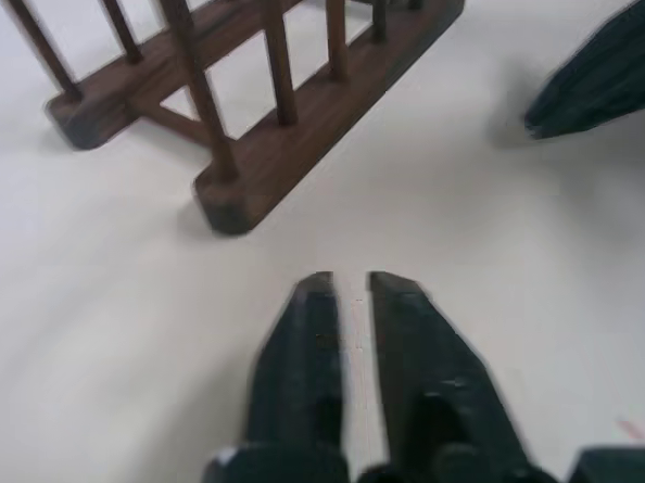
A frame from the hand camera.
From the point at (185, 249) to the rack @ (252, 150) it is 47 mm.
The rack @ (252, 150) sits 168 mm from the camera.
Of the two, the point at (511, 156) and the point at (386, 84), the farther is the point at (386, 84).
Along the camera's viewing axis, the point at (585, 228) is 157 mm out.
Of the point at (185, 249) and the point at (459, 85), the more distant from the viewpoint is the point at (459, 85).
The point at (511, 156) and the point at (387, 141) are 53 mm apart.
